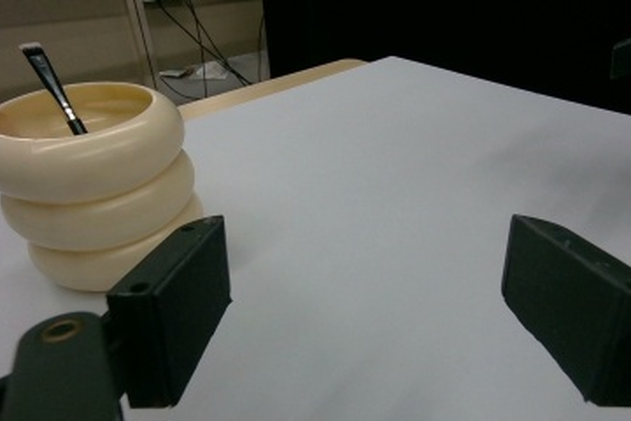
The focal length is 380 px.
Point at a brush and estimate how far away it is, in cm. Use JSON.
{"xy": [34, 49], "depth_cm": 21.6}
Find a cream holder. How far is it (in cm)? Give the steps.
Pixel: (95, 188)
Edges: (9, 225), (180, 115)
Apparent size = √((180 − 9)² + (225 − 115)²) = 203 px
Real size ≈ 10.4 cm
Depth = focal length × real size ÷ apparent size = 380 × 10.4 ÷ 203 = 19.5 cm
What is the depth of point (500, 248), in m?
0.28
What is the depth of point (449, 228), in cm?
29.3
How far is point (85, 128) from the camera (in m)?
0.23
